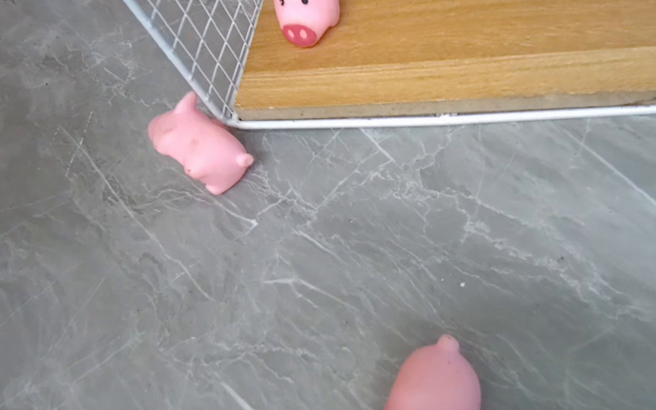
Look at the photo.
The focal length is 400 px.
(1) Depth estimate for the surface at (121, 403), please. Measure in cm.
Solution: around 18.2 cm
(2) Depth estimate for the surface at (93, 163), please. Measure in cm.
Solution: around 25.2 cm
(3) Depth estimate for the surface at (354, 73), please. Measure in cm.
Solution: around 20.2 cm
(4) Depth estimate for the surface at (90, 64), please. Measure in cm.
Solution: around 29.3 cm
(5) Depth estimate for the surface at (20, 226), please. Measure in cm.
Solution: around 24.8 cm
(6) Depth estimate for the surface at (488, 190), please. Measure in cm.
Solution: around 16.6 cm
